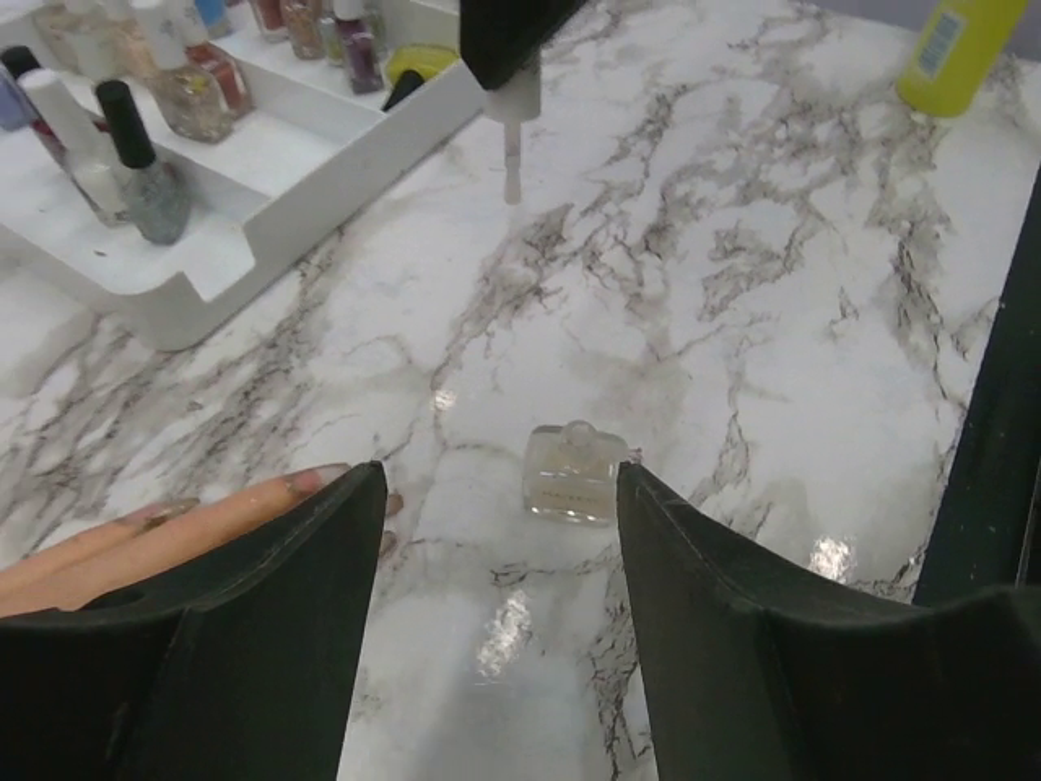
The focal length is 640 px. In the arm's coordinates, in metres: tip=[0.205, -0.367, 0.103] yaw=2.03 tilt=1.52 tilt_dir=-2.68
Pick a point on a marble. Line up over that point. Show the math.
Marble: at (745, 269)
Where the gripper would land: (508, 605)
Error right in the picture: about 0.115 m
Error up in the picture: about 0.162 m
Picture right, in the arm's axes = (cos(yaw), sin(yaw)) = (cos(2.03), sin(2.03)) = (-0.443, 0.896)
Picture up, in the arm's axes = (-sin(yaw), cos(yaw)) = (-0.896, -0.443)
Move = error right * picture right + error up * picture up = 0.115 * (-0.443, 0.896) + 0.162 * (-0.896, -0.443) = (-0.196, 0.031) m
New position = tip + move = (0.205, -0.367) + (-0.196, 0.031) = (0.009, -0.336) m
Distance to move = sqrt((-0.196)^2 + 0.031^2) = 0.198 m
Already lined up (within 0.02 m)? 0.198 >= 0.02, so no
